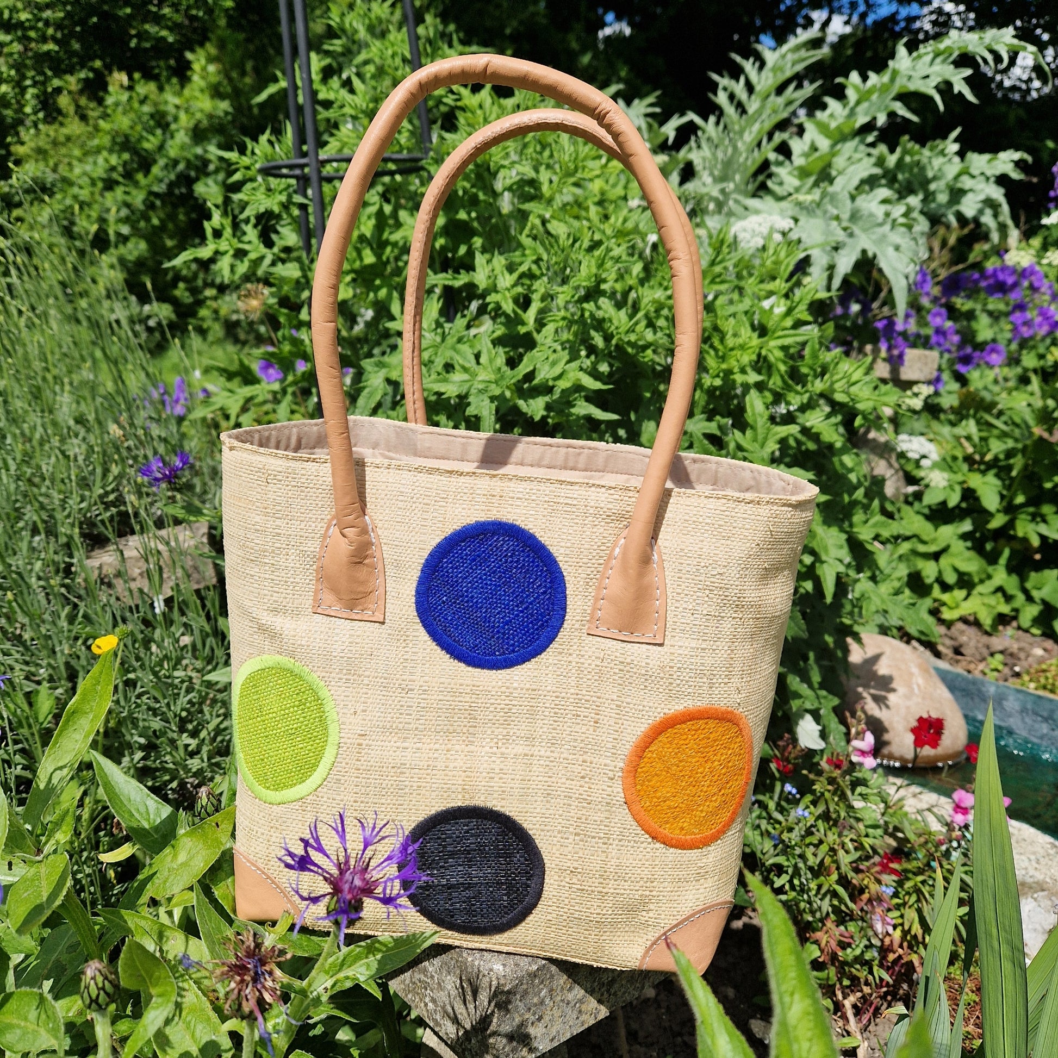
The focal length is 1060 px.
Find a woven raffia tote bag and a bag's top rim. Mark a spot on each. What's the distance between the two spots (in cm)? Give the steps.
Woven raffia tote bag: pixel (509, 627), depth ≈ 50.7 cm
Bag's top rim: pixel (517, 454), depth ≈ 58.4 cm
Gap across the image ≈ 8.8 cm
Depth gap = 58.4 - 50.7 = 7.7 cm
Straight-line distance = √(gap across the image² + depth gap²) = √(8.8² + 7.7²) = 11.7 cm
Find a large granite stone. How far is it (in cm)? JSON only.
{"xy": [901, 701], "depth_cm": 97.8}
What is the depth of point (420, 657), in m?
0.509
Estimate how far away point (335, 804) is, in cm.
52.0
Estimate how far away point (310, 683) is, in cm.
51.3
